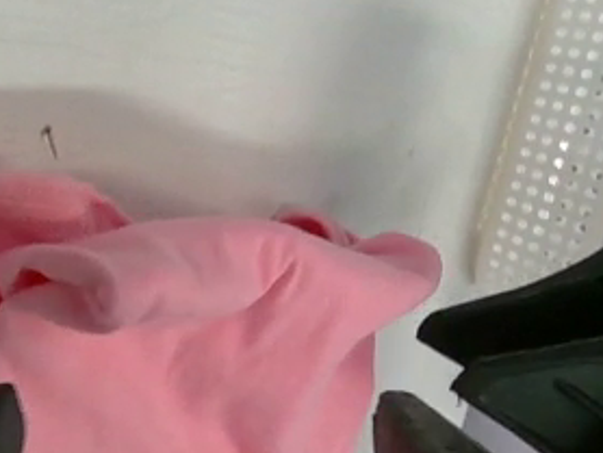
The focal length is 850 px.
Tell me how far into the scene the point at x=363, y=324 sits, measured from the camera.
Around 26.6 centimeters.

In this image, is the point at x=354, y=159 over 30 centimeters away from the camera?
yes

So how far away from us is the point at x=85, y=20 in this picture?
Depth: 21.0 centimeters.

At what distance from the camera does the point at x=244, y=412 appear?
25.8 centimeters.

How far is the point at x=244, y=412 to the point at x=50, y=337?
Approximately 9.0 centimeters.

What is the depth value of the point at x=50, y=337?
It's about 18.3 centimeters away.

